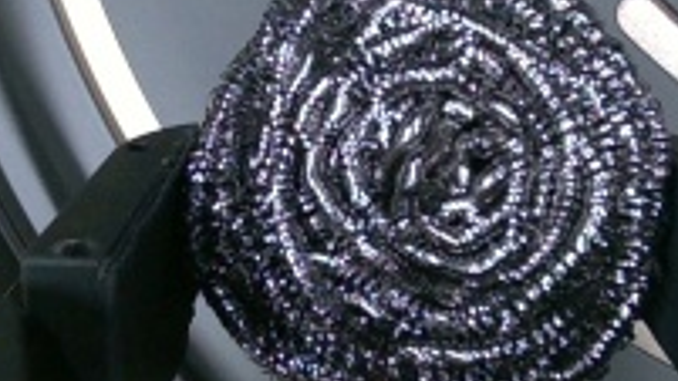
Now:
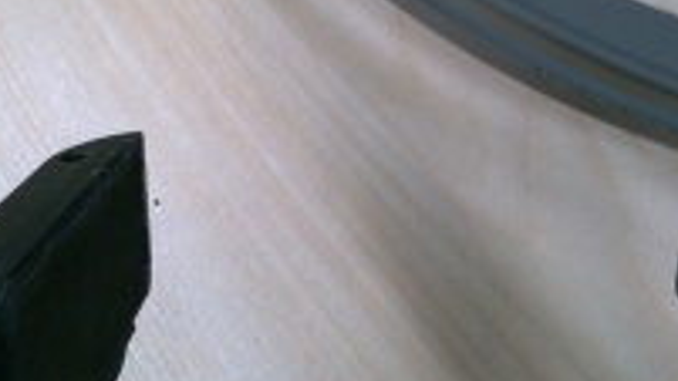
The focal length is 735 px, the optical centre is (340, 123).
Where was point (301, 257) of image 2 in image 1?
out of view
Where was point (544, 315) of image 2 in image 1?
out of view
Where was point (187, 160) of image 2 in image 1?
out of view
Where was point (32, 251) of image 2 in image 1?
on the gripper
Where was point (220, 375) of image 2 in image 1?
out of view
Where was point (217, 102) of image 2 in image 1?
out of view
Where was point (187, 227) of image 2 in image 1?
out of view
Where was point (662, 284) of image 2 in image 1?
out of view
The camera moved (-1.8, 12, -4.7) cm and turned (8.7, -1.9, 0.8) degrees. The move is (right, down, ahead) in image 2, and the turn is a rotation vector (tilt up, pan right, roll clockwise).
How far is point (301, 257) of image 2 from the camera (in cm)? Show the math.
Same point in image 1: out of view, so can't triangulate
Depth ≈ 15.9 cm
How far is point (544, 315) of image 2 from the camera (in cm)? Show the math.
Same point in image 1: out of view, so can't triangulate
Depth ≈ 15.1 cm
